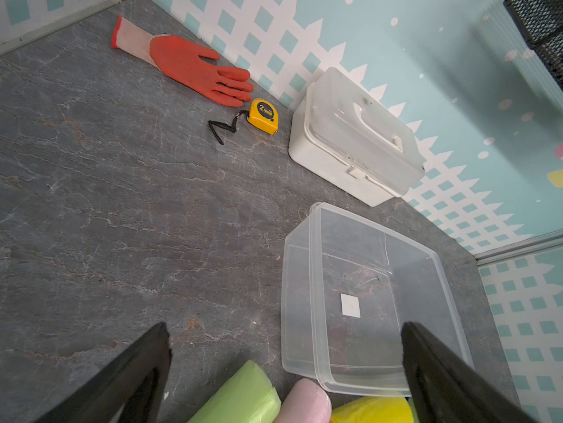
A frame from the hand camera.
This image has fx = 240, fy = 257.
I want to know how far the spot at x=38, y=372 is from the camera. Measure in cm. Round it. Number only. 19
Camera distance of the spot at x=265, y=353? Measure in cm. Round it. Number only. 29
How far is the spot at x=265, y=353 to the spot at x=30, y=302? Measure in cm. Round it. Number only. 23
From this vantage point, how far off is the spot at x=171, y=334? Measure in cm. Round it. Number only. 25
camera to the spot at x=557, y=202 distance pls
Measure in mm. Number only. 621
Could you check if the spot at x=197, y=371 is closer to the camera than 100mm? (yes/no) no
